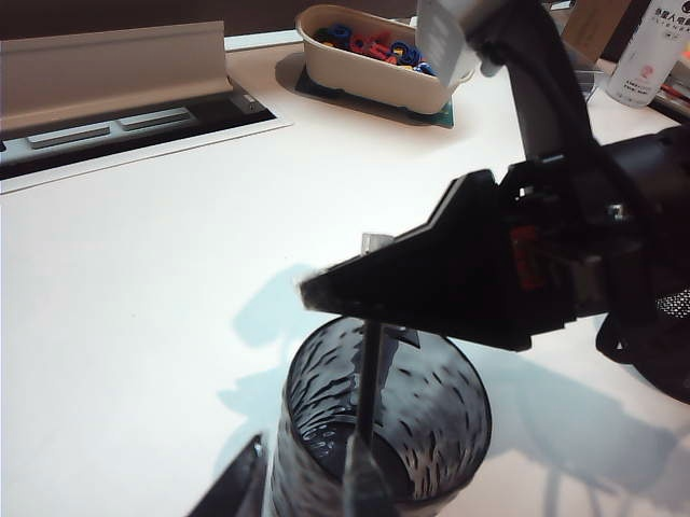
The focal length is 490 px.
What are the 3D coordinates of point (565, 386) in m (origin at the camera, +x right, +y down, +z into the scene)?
(0.138, 0.083, 0.323)

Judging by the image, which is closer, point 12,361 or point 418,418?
point 418,418

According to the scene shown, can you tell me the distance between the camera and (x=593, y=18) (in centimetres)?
71.6

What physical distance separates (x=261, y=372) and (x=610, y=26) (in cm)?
72.3

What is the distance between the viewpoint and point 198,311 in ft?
1.003

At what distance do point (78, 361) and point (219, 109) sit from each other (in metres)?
0.290

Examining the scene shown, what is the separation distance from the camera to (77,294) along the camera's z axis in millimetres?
297

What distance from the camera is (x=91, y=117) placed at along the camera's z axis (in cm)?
42.7

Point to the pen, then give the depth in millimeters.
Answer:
(369,372), 191 millimeters

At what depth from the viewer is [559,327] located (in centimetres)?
15.6

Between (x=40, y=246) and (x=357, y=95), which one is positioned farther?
(x=357, y=95)

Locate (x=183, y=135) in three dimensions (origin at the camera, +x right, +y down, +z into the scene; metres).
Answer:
(-0.151, -0.110, 0.434)

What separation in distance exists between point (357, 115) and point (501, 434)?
0.356 m

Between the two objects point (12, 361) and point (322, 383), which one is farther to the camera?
point (12, 361)

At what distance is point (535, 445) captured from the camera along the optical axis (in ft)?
0.943

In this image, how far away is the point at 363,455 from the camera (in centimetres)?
8.9

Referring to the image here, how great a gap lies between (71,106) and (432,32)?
0.374 meters

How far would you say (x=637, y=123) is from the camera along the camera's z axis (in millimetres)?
658
